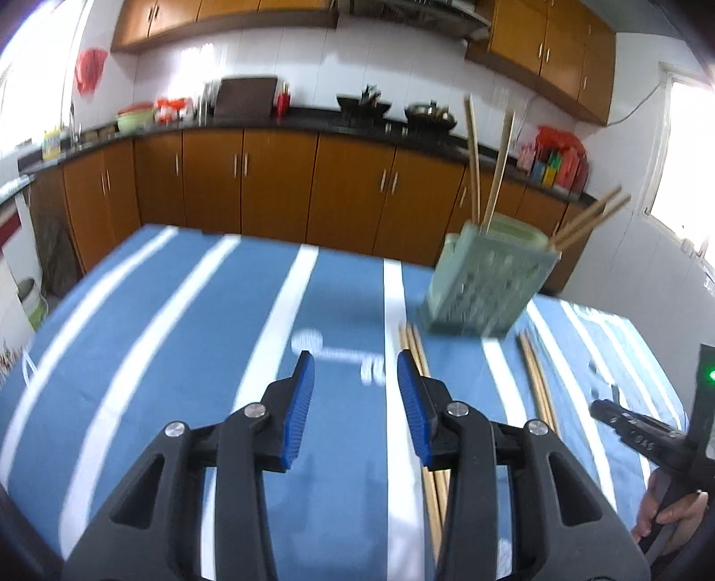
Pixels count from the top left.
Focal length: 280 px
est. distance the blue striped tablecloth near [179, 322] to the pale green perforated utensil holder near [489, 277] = 13.7 inches
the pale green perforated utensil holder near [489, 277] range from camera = 10.8 inches
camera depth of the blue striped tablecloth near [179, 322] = 10.3 inches
